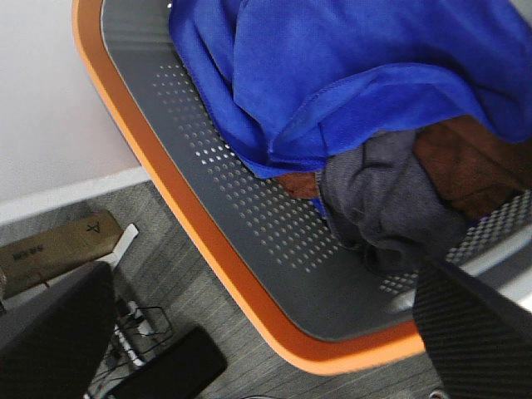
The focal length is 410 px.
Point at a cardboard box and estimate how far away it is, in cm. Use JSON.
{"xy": [59, 249], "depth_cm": 189.1}
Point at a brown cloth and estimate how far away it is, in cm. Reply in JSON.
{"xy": [474, 163], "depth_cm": 32.6}
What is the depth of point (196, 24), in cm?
40.7
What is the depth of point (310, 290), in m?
0.345
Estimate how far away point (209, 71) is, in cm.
40.7
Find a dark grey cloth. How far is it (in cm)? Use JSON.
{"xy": [382, 200], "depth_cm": 35.6}
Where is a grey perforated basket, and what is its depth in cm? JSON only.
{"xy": [249, 224], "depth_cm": 36.6}
